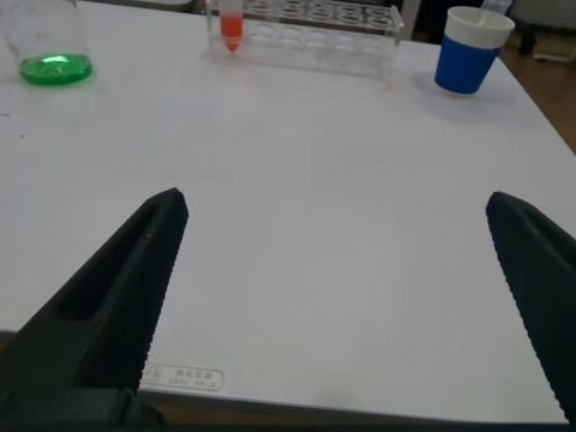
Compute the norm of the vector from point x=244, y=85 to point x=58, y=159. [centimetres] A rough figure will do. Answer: 22 centimetres
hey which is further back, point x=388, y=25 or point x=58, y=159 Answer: point x=388, y=25
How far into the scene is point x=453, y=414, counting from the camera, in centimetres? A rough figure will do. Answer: 21 centimetres
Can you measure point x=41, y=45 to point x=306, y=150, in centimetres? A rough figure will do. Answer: 29 centimetres
